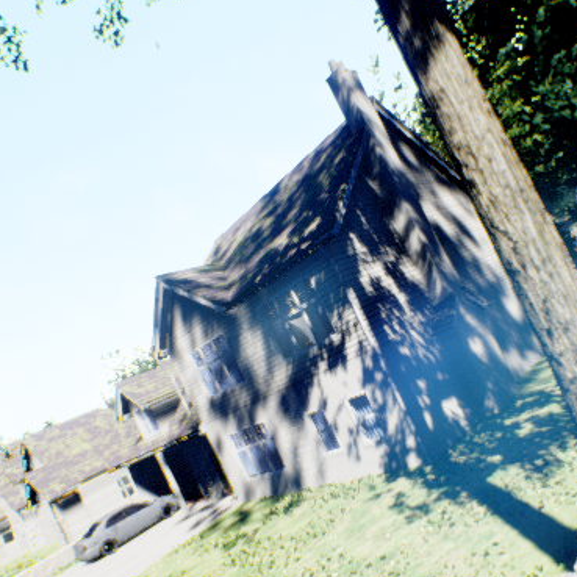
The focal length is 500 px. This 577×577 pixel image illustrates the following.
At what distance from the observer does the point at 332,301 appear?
14.4 m

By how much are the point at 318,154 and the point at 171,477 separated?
53.3 ft

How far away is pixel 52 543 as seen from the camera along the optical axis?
39309mm

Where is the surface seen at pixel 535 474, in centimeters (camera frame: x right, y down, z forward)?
(492, 371, 915)

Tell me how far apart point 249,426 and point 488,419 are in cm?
867

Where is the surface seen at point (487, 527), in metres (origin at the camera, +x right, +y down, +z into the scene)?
(3.48, 4.21, 8.09)

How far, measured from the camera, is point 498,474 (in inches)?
396

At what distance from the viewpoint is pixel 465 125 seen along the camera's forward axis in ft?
15.2

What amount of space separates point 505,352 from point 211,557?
40.1 feet

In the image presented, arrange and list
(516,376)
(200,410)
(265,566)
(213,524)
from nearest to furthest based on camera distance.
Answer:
1. (265,566)
2. (516,376)
3. (213,524)
4. (200,410)

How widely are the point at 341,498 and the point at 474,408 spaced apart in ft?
16.6

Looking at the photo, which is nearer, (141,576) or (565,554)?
(565,554)

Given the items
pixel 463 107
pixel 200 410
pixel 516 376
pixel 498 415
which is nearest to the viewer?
pixel 463 107

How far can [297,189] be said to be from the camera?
18.7 meters

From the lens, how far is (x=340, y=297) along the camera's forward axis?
46.5 feet

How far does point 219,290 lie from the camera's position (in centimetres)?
1829

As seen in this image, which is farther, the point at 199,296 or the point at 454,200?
the point at 454,200

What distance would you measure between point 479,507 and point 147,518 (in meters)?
19.7

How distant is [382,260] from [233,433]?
9.20 m

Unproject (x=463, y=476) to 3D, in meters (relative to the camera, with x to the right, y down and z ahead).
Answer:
(4.07, 4.37, 10.88)

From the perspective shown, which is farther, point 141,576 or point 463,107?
point 141,576

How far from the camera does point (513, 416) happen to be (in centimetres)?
1345

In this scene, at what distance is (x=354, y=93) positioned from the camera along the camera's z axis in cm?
1696
